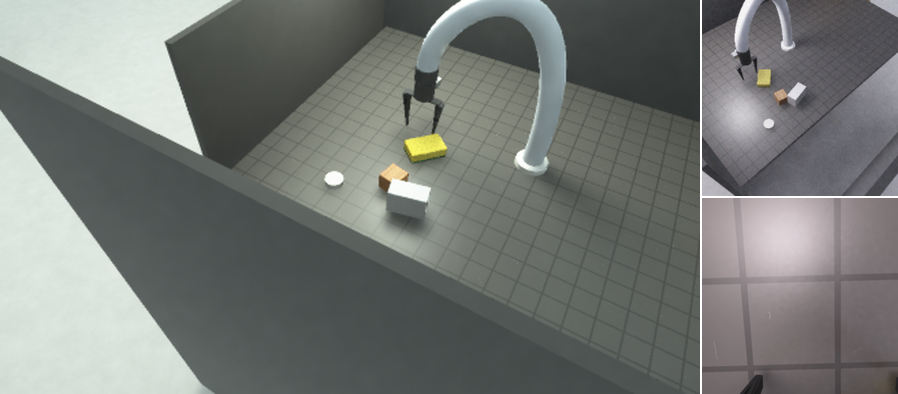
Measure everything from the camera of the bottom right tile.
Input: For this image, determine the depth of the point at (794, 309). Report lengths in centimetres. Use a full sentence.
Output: In camera coordinates, the point at (794, 309) has a depth of 13.0 cm.
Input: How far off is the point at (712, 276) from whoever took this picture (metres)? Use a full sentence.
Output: From the lens, the point at (712, 276) is about 0.130 m away.
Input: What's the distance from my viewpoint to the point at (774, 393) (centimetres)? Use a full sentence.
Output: The range from the camera to the point at (774, 393) is 13.9 cm.
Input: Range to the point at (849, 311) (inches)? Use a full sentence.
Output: In camera coordinates, the point at (849, 311) has a depth of 5.1 in.
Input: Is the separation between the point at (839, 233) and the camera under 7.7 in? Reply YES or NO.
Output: YES
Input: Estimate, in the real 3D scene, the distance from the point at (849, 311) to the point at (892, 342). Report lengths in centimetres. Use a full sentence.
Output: The estimated distance from the point at (892, 342) to the point at (849, 311) is 3.6 cm.
